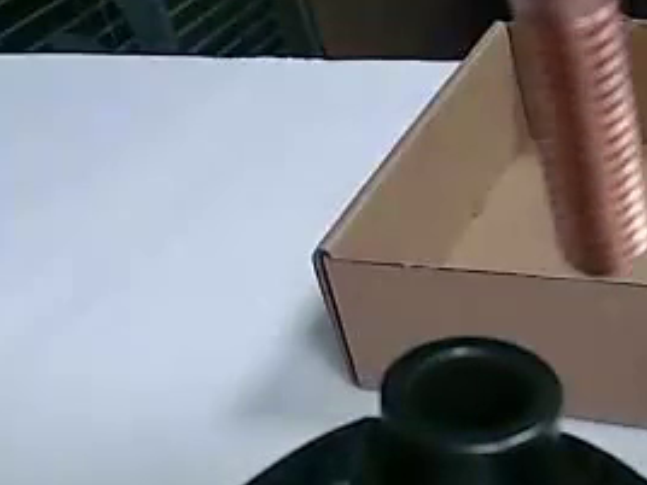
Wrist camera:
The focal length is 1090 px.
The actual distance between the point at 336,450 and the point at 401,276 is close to 168 millimetres.
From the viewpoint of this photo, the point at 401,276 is 290 millimetres away.
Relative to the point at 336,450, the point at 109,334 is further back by 262 millimetres.
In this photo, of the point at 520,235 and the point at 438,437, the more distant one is the point at 520,235.
